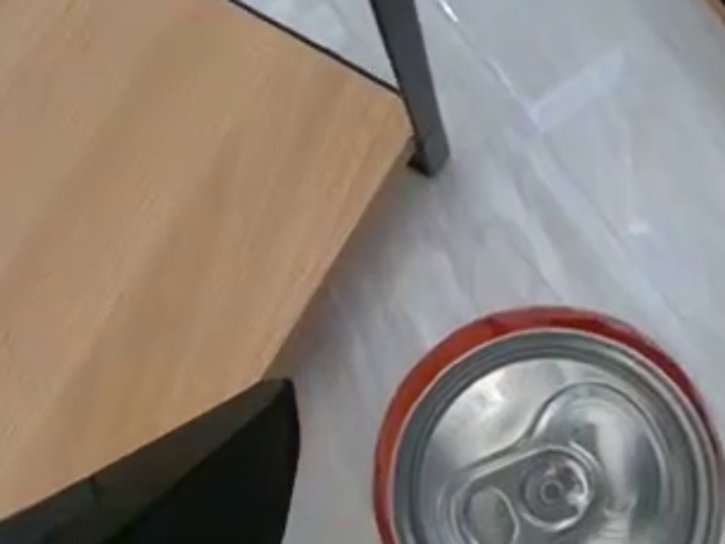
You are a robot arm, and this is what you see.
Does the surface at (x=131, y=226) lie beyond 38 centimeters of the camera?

no

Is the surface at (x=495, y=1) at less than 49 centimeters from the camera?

yes

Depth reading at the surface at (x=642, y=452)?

12.5 centimeters

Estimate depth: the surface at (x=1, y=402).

23.0 centimeters

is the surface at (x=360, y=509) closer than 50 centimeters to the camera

yes

